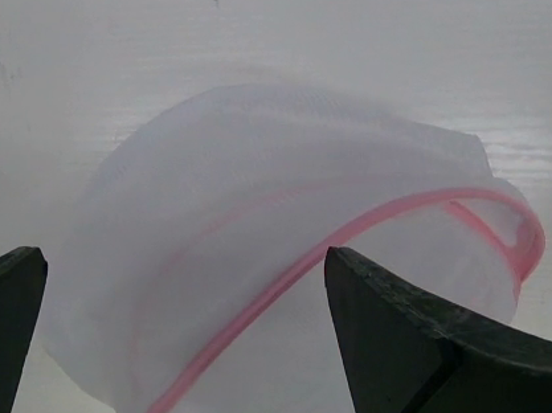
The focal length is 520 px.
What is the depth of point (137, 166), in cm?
26.6
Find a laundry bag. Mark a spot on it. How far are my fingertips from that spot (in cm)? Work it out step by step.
Where the fingertips would meet: at (183, 255), depth: about 14.9 cm
Laundry bag: at (187, 310), depth: about 26.1 cm
Ahead = object depth - fingertip depth = 26.1 - 14.9 = 11.2 cm
Right of the fingertips: about -0.2 cm
Down from the fingertips: about 4.0 cm
Distance = sqrt(ahead^2 + right^2 + down^2) = sqrt(11.2^2 + (-0.2)^2 + 4.0^2) = 11.9 cm
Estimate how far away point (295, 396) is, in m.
0.258
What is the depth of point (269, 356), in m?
0.258
